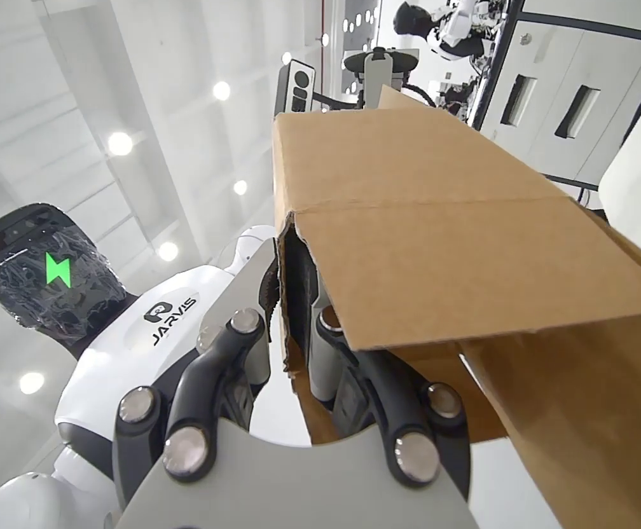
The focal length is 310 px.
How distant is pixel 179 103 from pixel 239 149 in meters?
1.307

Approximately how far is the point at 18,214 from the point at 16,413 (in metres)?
4.636

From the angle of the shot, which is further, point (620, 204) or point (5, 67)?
point (5, 67)

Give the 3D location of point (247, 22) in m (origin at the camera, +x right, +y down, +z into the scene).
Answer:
(-1.274, -4.111, 4.806)

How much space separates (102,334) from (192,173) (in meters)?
4.791

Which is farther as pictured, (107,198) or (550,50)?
(107,198)

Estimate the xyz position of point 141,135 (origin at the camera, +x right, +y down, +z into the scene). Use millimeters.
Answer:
(-2454, -1726, 3883)

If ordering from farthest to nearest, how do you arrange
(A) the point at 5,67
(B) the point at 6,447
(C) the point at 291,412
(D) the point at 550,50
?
(B) the point at 6,447 > (A) the point at 5,67 > (D) the point at 550,50 > (C) the point at 291,412

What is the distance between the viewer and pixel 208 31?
4176mm

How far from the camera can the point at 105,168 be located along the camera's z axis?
12.024 feet

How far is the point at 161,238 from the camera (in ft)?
14.490

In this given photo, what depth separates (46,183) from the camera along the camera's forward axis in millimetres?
3168

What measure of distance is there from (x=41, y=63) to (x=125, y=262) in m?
2.474

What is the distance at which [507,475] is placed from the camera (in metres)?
0.363

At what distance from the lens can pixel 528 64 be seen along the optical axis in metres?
0.661

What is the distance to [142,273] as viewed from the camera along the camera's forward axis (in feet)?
14.178

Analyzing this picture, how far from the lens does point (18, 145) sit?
2.848m

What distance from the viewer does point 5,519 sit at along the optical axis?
27.5 centimetres

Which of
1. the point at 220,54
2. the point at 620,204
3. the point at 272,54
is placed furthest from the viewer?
the point at 272,54

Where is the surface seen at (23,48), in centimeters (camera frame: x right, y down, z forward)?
(-304.6, -219.6, 264.6)

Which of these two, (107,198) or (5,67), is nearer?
(5,67)

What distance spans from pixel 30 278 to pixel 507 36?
1019mm

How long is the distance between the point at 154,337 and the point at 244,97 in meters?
5.764
